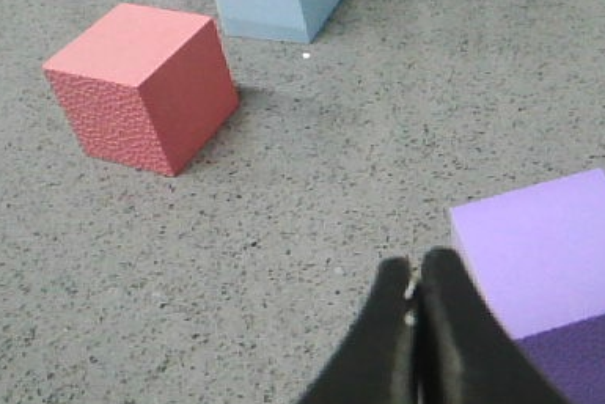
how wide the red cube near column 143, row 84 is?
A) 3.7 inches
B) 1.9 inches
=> A
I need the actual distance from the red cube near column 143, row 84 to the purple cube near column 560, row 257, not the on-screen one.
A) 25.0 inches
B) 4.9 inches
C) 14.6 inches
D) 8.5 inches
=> D
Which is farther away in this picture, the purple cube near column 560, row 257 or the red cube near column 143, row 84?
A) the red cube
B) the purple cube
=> A
